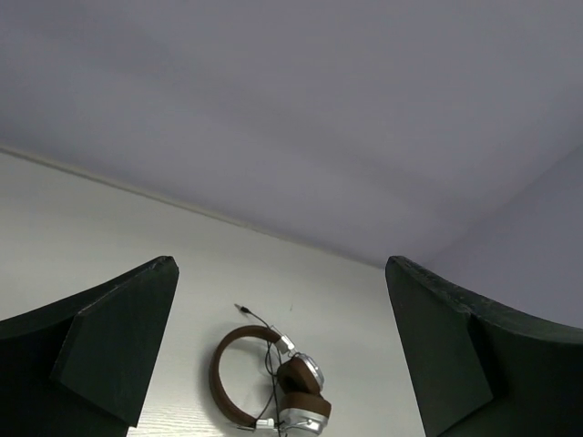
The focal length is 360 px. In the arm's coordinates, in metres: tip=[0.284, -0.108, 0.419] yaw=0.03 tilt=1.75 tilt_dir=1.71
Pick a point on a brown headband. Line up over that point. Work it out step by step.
Brown headband: pixel (233, 413)
Where the gripper would land: below the picture
Offset right in the picture ≈ 0.155 m
Offset up in the picture ≈ 0.110 m
Picture right, in the arm's axes = (cos(yaw), sin(yaw)) = (cos(0.03), sin(0.03)) = (1.000, 0.030)
Picture up, in the arm's axes = (-sin(yaw), cos(yaw)) = (-0.030, 1.000)
Move = offset right · picture right + offset up · picture up = 0.155 · (1.000, 0.030) + 0.110 · (-0.030, 1.000) = (0.152, 0.115) m
Target = tip + move = (0.284, -0.108) + (0.152, 0.115) = (0.436, 0.007) m
Length of the move = √(0.152² + 0.115²) = 0.191 m
Already lined up (within 0.02 m)? 0.191 ≥ 0.02, so no
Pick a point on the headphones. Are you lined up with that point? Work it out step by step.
Headphones: pixel (304, 411)
Where the gripper would land: below the picture
Offset right in the picture ≈ 0.246 m
Offset up in the picture ≈ 0.118 m
Picture right, in the arm's axes = (cos(yaw), sin(yaw)) = (cos(0.03), sin(0.03)) = (1.000, 0.030)
Picture up, in the arm's axes = (-sin(yaw), cos(yaw)) = (-0.030, 1.000)
Move = offset right · picture right + offset up · picture up = 0.246 · (1.000, 0.030) + 0.118 · (-0.030, 1.000) = (0.242, 0.125) m
Target = tip + move = (0.284, -0.108) + (0.242, 0.125) = (0.526, 0.017) m
Length of the move = √(0.242² + 0.125²) = 0.272 m
Lined up (within 0.02 m)? 0.272 ≥ 0.02, so no
